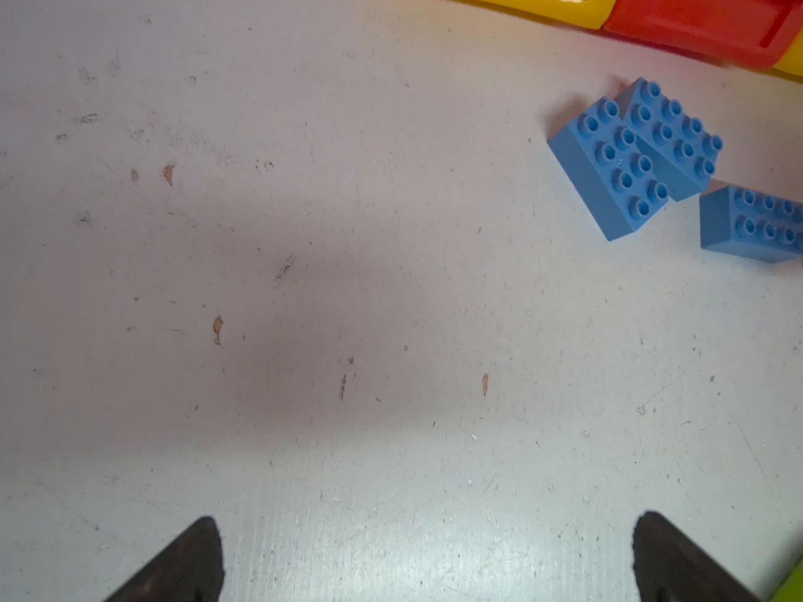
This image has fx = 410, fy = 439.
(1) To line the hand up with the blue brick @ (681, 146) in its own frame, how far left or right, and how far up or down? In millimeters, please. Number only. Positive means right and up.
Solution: 143, 61
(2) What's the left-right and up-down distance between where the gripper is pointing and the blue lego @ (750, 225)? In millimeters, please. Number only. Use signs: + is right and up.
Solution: 190, 22
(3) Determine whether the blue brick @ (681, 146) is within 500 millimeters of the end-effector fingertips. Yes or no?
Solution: Yes
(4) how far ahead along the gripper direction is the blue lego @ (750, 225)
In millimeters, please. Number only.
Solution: 169
